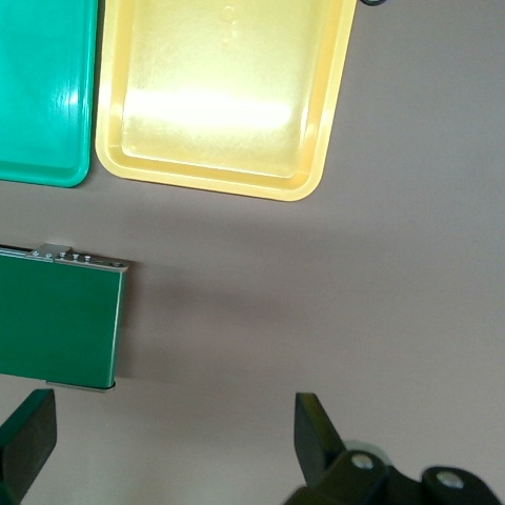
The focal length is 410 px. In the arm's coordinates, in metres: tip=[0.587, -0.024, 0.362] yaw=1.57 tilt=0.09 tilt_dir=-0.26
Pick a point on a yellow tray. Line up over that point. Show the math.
Yellow tray: pixel (220, 88)
Going straight down, the gripper lands at: (200, 243)
Error right in the image ≈ 0.026 m
Error up in the image ≈ 0.187 m
Image right, in the arm's axes = (cos(yaw), sin(yaw)) = (cos(1.57), sin(1.57)) = (0.001, 1.000)
Image up, in the arm's axes = (-sin(yaw), cos(yaw)) = (-1.000, 0.001)
Move = error right × image right + error up × image up = 0.026 × (0.001, 1.000) + 0.187 × (-1.000, 0.001) = (-0.187, 0.026) m
Target = tip + move = (0.587, -0.024) + (-0.187, 0.026) = (0.400, 0.002) m
Distance to move = √((-0.187)² + 0.026²) = 0.189 m
Already lined up (within 0.02 m)? 0.189 ≥ 0.02, so no
